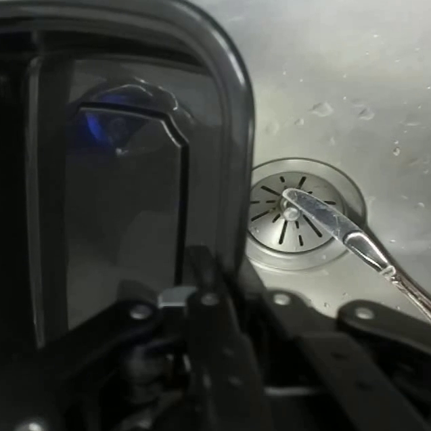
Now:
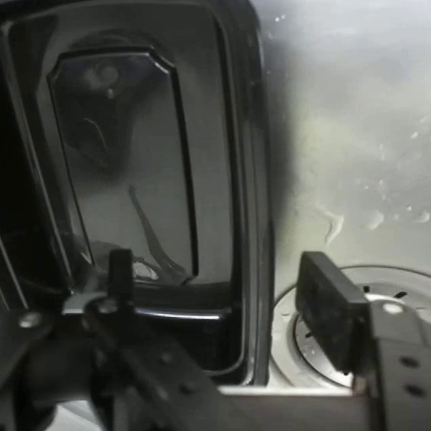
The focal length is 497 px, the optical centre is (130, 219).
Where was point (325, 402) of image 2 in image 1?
on the gripper
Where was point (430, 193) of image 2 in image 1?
[304, 103]
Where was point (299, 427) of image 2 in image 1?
on the gripper
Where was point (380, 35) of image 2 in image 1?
[260, 16]
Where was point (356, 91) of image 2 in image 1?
[254, 48]
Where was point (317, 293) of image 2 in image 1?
on the gripper
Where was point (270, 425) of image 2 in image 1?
on the gripper
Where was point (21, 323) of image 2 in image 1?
on the gripper
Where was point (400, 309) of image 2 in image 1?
on the gripper
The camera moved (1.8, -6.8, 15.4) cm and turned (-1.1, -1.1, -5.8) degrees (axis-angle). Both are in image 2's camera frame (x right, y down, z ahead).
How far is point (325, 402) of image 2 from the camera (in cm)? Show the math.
In image 1: it moves with the camera, so can't triangulate
Depth ≈ 9.3 cm
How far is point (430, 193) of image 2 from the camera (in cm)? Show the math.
In image 1: (304, 103)
Lens distortion: small
With the camera's turn undone = (304, 103) rotated by (1.1, 1.1, 5.8) degrees = (327, 111)
Disparity in x = 327 − 430 = -103 px
Pixels from centre = 327 − 130 = 197 px
Depth = (focal length × move right − pixels from centre × move ahead) ÷ disparity = (497 × 1.8 − 197 × 15.4) ÷ (-103) = (894.6 − 3033.8) ÷ (-103) = -2139.2 ÷ (-103) = 20.8 cm
